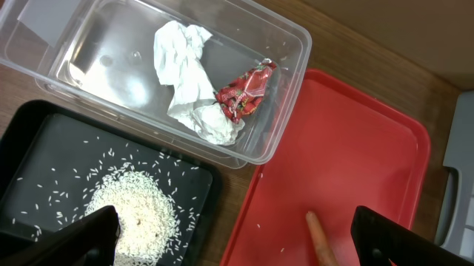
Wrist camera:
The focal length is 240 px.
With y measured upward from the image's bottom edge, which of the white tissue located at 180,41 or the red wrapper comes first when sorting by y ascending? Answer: the red wrapper
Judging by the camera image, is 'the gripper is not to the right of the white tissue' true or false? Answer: false
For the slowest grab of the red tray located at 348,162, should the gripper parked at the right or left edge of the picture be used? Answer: left
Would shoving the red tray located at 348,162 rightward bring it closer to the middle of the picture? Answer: no
